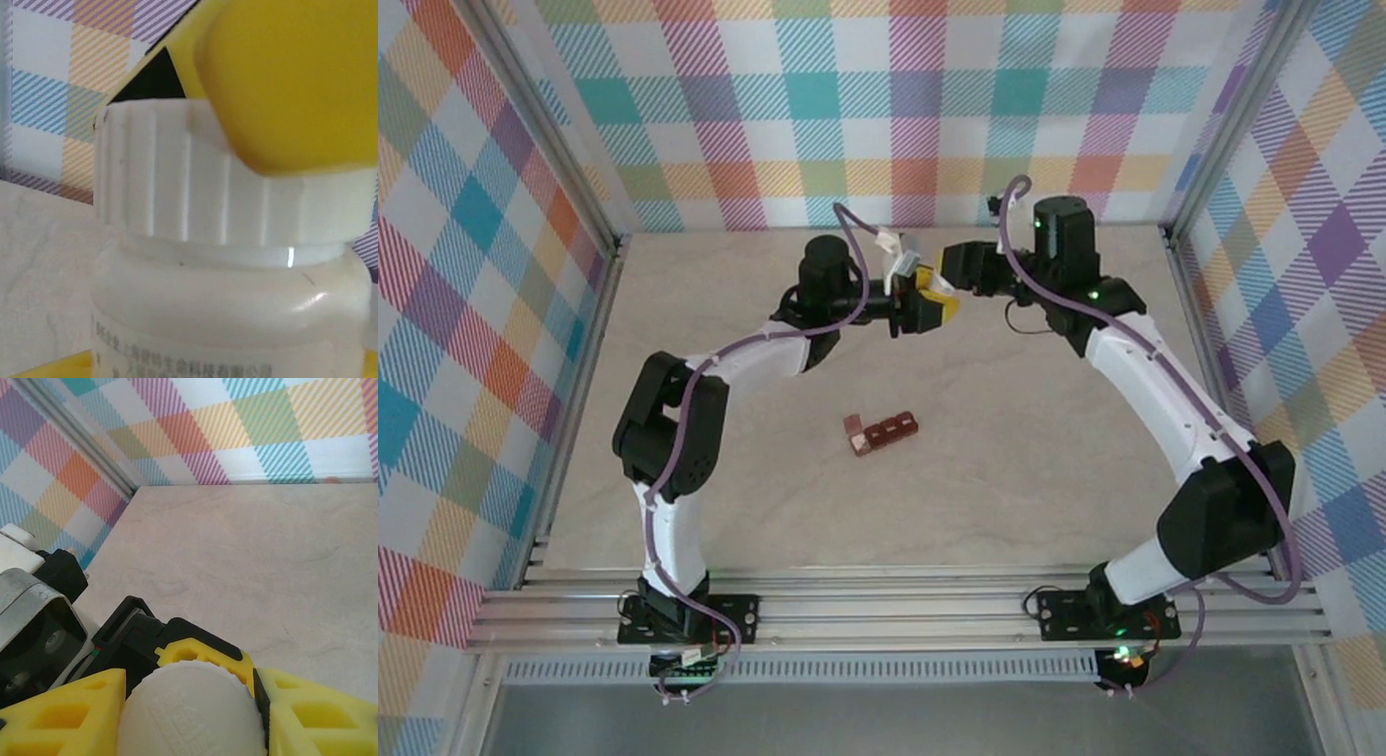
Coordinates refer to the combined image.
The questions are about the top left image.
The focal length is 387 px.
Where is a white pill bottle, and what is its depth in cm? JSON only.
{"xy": [230, 351], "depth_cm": 4.9}
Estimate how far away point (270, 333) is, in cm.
4.9
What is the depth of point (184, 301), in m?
0.050
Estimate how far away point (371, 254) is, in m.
0.682
